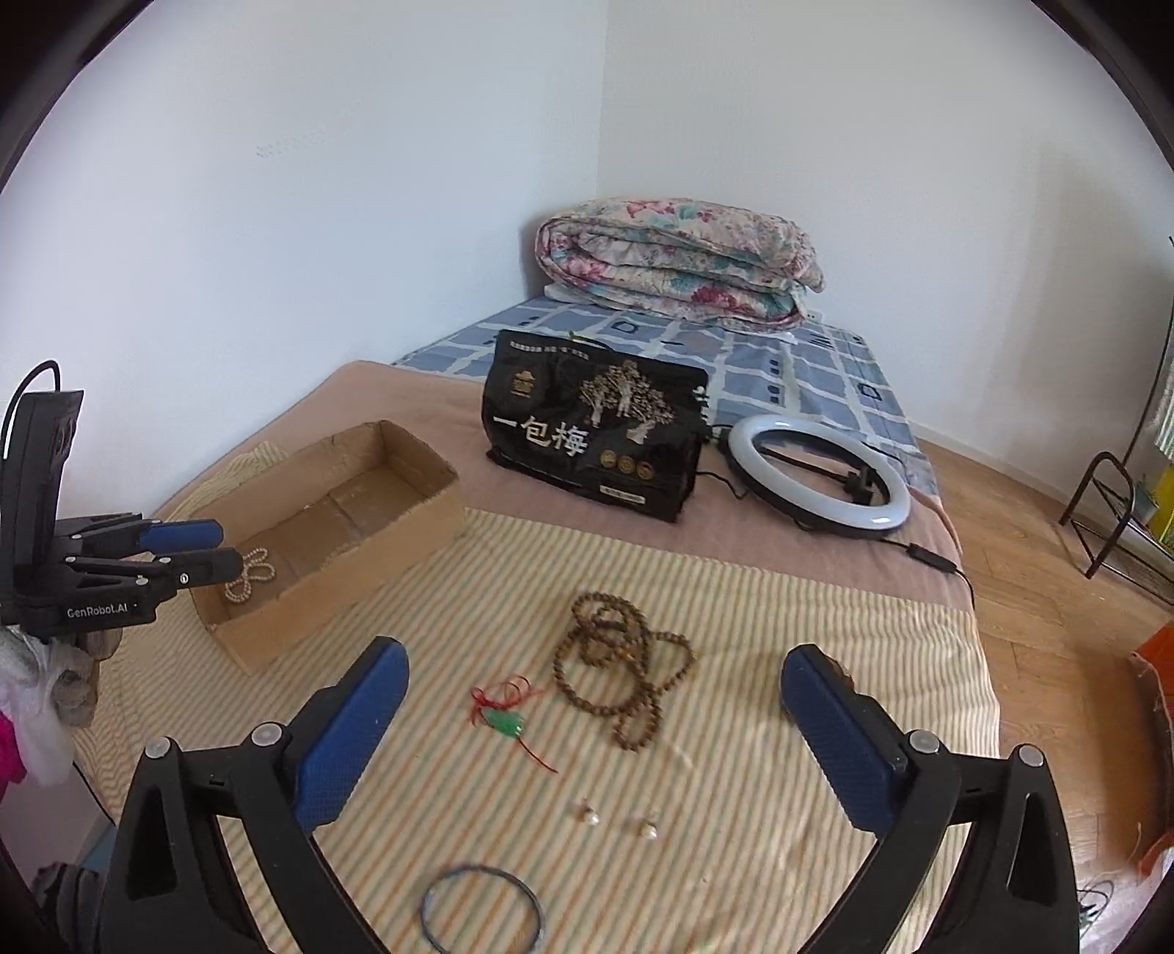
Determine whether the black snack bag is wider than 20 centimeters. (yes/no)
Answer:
no
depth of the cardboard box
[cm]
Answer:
43.5 centimeters
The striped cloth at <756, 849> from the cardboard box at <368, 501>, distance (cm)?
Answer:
46.0 centimeters
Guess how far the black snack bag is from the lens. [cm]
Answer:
44.1 centimeters
